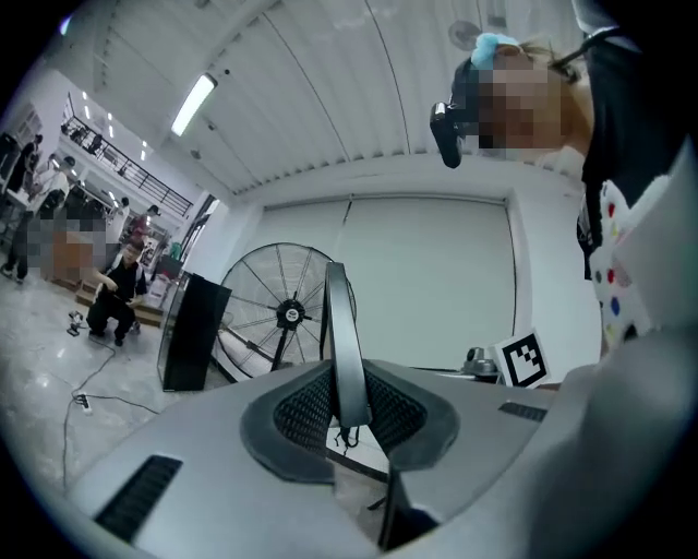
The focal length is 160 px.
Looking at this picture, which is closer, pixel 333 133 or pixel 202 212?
pixel 333 133

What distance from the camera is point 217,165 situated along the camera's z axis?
7.059 ft

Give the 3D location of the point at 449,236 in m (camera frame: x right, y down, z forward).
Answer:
(0.975, -0.402, 1.377)

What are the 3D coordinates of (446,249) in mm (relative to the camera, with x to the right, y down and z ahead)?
(912, -269, 1352)

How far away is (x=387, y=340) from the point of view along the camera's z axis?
4.214 feet

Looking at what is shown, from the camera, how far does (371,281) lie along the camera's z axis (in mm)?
1516

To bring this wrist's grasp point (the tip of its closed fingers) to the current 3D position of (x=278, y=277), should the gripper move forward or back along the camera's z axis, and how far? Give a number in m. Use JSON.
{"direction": "forward", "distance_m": 0.783}

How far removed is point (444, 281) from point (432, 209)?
2.627 ft

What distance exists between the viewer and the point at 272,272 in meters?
0.886

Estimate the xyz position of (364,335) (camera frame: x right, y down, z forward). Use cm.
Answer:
(15.8, 48.7, 136.3)

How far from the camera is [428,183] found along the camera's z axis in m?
1.499

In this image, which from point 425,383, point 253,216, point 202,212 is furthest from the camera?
point 202,212

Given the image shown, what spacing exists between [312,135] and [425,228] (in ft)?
5.475

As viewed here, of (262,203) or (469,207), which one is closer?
(469,207)

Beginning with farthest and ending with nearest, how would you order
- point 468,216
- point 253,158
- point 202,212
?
point 202,212, point 253,158, point 468,216

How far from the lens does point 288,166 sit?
2.094m

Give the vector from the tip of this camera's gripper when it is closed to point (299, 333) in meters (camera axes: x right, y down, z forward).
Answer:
(-0.273, 0.255, 0.775)

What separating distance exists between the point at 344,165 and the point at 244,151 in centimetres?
155.4

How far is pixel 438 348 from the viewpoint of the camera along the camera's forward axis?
1.120m

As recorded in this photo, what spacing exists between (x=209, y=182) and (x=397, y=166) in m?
3.508

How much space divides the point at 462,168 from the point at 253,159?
9.227 ft

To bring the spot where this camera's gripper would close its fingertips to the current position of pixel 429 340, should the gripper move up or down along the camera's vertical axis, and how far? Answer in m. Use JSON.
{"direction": "down", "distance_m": 0.427}

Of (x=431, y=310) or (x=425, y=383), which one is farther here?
(x=431, y=310)

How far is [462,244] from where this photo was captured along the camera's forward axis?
130.9 cm

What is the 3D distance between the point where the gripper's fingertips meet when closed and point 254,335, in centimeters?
92.4

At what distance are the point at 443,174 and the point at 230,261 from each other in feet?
10.165

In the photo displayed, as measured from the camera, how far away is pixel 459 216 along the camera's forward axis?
139.8 cm
